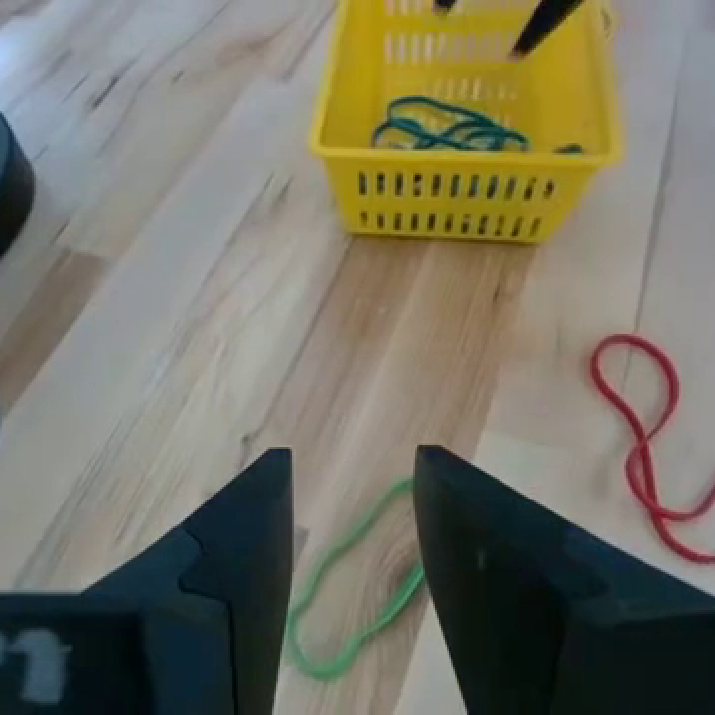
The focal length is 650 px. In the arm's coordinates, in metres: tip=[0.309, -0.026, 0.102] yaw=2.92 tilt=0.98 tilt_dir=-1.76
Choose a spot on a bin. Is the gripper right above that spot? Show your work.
Bin: at (467, 122)
Spot straight below the gripper: (351, 639)
Error right in the image ≈ 0.070 m
Error up in the image ≈ 0.239 m
Image right, in the arm's axes = (cos(yaw), sin(yaw)) = (cos(2.92), sin(2.92)) = (-0.976, 0.220)
Image up, in the arm's axes = (-sin(yaw), cos(yaw)) = (-0.220, -0.976)
Move = error right * image right + error up * image up = 0.070 * (-0.976, 0.220) + 0.239 * (-0.220, -0.976) = (-0.121, -0.218) m
Goal = tip + move = (0.309, -0.026) + (-0.121, -0.218) = (0.188, -0.244) m
Length of the move = sqrt((-0.121)^2 + (-0.218)^2) = 0.249 m
Lined up (within 0.02 m)? 0.249 >= 0.02, so no
